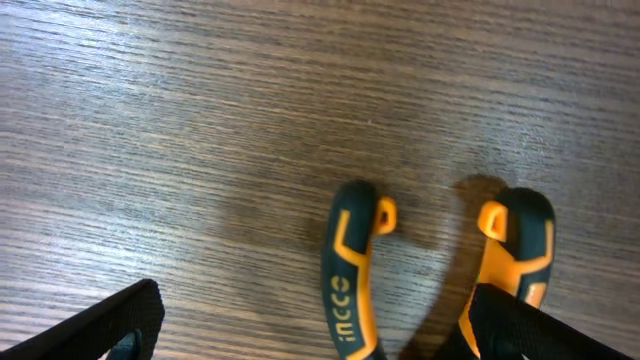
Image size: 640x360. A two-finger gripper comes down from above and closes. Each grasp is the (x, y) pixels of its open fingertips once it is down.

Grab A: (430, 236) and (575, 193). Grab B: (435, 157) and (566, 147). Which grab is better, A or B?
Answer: A

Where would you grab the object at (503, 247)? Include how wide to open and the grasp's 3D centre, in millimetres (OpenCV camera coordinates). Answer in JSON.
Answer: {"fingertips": [[436, 236], [559, 224]], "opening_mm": 39, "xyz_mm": [59, 17, 105]}

